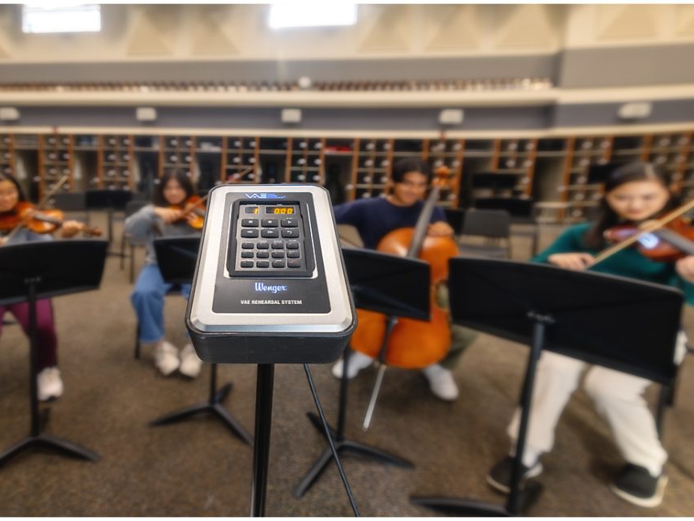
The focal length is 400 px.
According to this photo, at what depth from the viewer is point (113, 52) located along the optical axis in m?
7.23

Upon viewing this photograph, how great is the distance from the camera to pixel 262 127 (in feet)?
20.9

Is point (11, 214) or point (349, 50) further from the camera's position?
point (349, 50)

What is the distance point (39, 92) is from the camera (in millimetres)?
7126

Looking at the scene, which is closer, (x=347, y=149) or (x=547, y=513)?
(x=547, y=513)

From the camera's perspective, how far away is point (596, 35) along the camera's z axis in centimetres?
607

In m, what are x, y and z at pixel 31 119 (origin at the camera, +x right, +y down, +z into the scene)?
(-5.52, -2.48, 7.36)

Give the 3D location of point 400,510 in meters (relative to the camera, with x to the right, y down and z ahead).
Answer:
(0.18, 0.82, 1.32)

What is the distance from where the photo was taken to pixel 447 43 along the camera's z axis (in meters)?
6.55

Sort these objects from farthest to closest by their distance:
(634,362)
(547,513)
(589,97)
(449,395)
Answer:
1. (589,97)
2. (449,395)
3. (547,513)
4. (634,362)

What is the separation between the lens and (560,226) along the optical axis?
6679 mm

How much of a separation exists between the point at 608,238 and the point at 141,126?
7.06m

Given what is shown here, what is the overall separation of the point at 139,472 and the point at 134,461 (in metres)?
0.07

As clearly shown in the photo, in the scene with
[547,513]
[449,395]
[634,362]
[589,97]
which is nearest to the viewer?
[634,362]

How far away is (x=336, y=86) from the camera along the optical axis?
663 cm

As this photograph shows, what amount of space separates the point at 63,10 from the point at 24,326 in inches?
305

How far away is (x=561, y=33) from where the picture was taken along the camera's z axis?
6.31 meters

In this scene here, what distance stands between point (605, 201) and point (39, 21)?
9557mm

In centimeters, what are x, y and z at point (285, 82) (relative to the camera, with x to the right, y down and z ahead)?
(-101, -296, 674)

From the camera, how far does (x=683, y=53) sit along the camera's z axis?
587 cm

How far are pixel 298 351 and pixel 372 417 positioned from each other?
60.6 inches

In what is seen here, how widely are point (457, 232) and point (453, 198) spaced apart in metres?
4.00

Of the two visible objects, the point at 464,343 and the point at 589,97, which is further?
the point at 589,97
